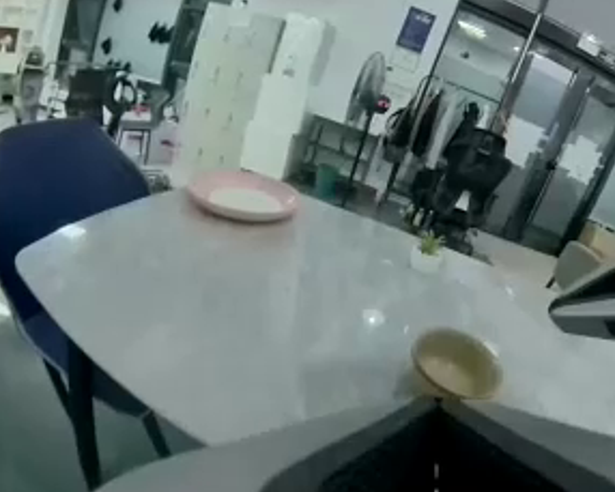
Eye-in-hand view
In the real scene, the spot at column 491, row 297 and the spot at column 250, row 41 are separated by 3573 millimetres, point to point.
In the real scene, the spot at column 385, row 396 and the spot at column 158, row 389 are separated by 242 millimetres, point to point.
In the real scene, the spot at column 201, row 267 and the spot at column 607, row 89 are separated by 4683 millimetres, point to point.
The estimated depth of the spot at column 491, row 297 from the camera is 607 millimetres.
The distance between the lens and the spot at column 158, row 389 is 324 millimetres.
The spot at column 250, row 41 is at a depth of 3217 millimetres.
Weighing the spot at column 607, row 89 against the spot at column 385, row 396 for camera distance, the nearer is the spot at column 385, row 396.
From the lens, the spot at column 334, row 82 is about 3438 millimetres away.
